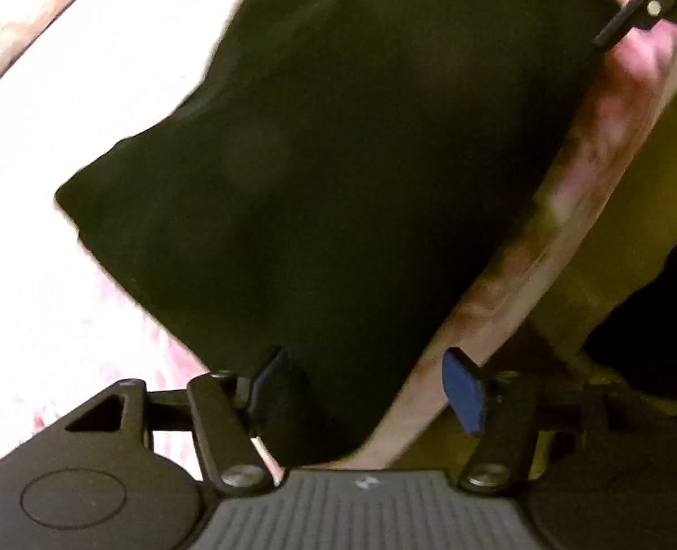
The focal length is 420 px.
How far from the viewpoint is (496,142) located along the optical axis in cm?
21.9

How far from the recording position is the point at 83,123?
0.352 metres

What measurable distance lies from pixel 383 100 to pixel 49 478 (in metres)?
0.246

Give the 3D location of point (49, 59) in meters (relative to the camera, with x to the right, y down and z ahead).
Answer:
(-0.424, -0.300, 0.426)

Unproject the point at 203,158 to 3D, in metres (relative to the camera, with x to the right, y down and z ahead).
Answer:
(-0.089, -0.075, 0.253)

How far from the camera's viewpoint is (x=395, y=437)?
20.4 cm

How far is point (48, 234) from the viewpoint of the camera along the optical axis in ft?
1.034

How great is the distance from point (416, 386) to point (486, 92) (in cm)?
17.7

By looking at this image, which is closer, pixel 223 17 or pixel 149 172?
pixel 149 172

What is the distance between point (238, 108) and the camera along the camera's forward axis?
0.257m

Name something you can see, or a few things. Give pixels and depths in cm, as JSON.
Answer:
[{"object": "black garment", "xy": [364, 165], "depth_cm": 23.0}, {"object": "bed", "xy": [27, 288], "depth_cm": 30.4}]

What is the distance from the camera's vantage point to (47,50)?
17.25 inches

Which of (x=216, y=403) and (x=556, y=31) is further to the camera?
(x=556, y=31)

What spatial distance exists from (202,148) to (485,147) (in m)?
0.178

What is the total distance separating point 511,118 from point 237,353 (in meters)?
0.208

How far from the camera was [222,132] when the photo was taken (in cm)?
25.5

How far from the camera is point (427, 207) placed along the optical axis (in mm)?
215
